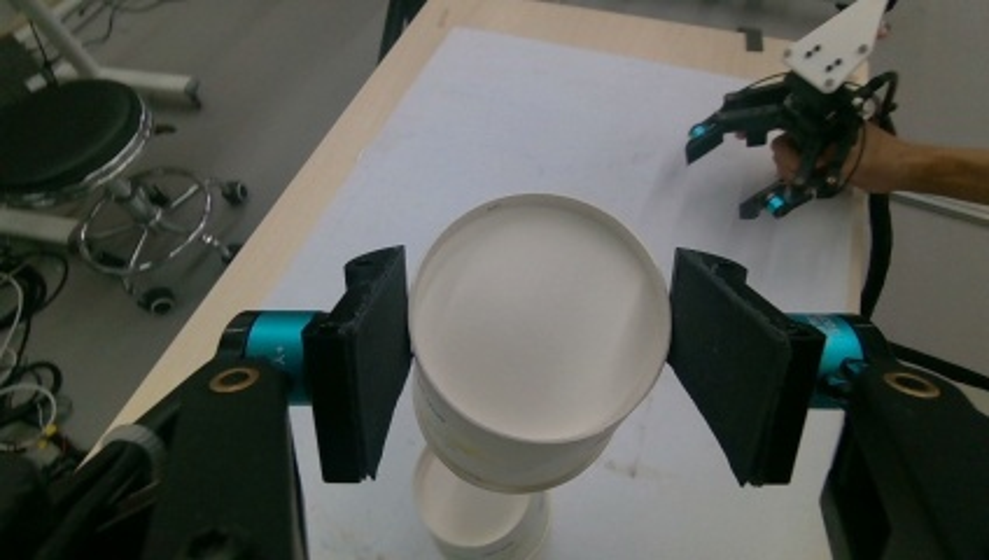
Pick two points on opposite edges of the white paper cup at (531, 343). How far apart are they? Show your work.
True size ≈ 4.7 cm
Endpoints: (414, 343), (668, 343)
Size in the image = 668 - 414 = 254 px
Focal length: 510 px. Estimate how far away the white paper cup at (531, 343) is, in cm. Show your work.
Distance from the camera = focal length × true size / size in the image = 510 × 4.7 / 254 = 9.4 cm
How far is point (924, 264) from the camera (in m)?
1.03
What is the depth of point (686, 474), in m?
0.38
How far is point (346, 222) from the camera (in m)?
0.52
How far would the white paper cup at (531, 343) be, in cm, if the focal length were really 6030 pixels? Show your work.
Distance from the camera = focal length × true size / size in the image = 6030 × 4.7 / 254 = 111.6 cm
